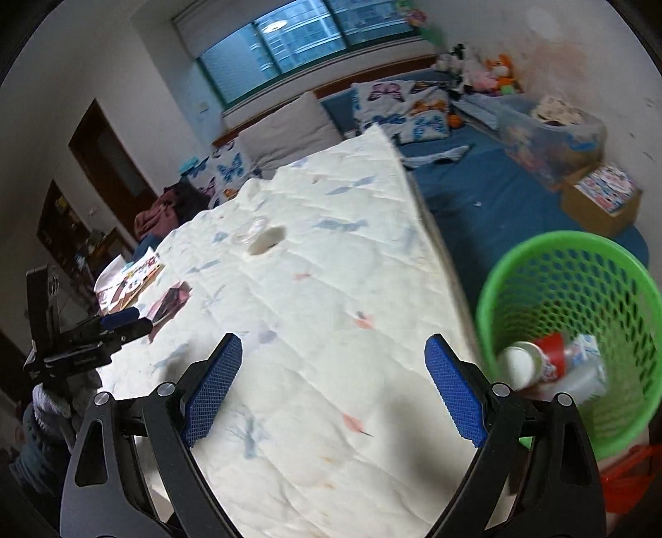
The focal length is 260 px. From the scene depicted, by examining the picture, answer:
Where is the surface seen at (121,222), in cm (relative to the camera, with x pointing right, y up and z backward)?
(-250.0, 52.5, -221.0)

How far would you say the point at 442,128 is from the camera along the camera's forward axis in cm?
113.9

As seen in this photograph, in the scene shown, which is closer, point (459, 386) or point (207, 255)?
point (459, 386)

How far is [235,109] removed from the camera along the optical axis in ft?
6.53

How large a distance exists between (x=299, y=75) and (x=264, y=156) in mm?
995

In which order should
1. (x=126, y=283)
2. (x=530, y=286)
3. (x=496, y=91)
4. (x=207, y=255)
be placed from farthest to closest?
(x=496, y=91) → (x=126, y=283) → (x=207, y=255) → (x=530, y=286)

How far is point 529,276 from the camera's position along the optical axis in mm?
255

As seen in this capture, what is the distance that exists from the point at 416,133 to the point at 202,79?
7.013 feet

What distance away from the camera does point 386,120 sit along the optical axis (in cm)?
127.6

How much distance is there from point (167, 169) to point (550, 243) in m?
2.52

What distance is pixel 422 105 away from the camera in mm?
1186

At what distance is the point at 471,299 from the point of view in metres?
0.52

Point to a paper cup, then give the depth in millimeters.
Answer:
[521, 363], 212 millimeters

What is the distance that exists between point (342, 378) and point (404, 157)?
3.728 ft

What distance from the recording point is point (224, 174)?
5.250 ft

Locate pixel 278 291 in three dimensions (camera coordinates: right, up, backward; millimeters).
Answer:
(-67, -30, -308)

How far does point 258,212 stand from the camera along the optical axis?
1.652 feet

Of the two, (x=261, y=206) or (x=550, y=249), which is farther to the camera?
(x=261, y=206)
